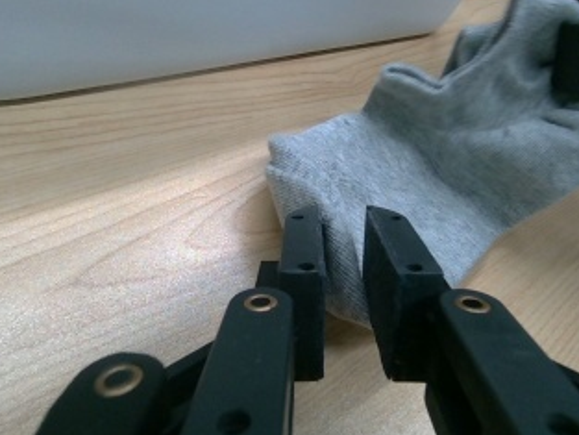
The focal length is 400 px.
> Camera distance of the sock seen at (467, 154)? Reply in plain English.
The sock seen at (467, 154) lies at roughly 0.143m from the camera.
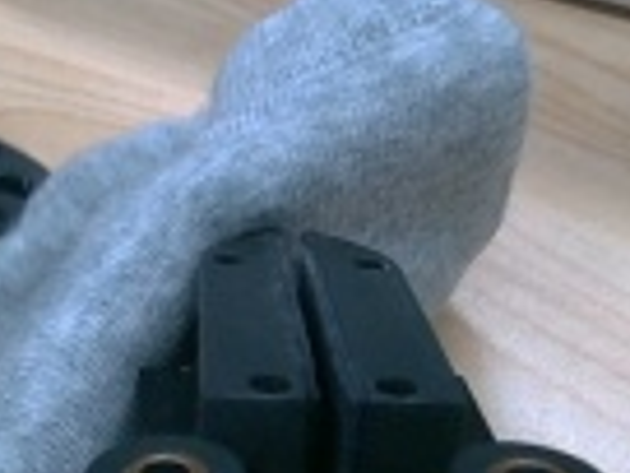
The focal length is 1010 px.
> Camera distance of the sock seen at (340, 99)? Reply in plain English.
The sock seen at (340, 99) lies at roughly 0.090m from the camera.
